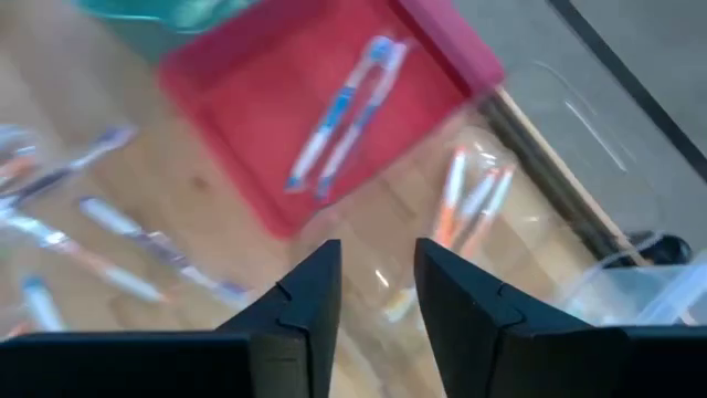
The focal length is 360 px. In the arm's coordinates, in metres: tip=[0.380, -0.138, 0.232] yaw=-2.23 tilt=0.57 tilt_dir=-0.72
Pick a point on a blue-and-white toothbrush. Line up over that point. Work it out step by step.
Blue-and-white toothbrush: pixel (379, 48)
Where the gripper would land: (352, 268)
Error right in the image ≈ 0.025 m
Error up in the image ≈ 0.219 m
Image right, in the arm's axes = (cos(yaw), sin(yaw)) = (cos(-2.23), sin(-2.23)) = (-0.612, -0.790)
Image up, in the arm's axes = (-sin(yaw), cos(yaw)) = (0.790, -0.612)
Move = error right × image right + error up × image up = 0.025 × (-0.612, -0.790) + 0.219 × (0.790, -0.612) = (0.158, -0.154) m
Target = tip + move = (0.380, -0.138) + (0.158, -0.154) = (0.538, -0.292) m
Length of the move = √(0.158² + (-0.154)²) = 0.221 m
Lined up to begin with (within 0.02 m)? 0.221 ≥ 0.02, so no
